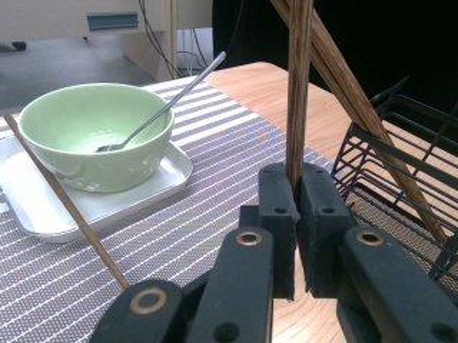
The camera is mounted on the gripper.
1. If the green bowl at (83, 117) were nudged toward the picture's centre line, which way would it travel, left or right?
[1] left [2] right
[2] right
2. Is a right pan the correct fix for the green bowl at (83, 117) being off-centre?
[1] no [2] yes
[1] no
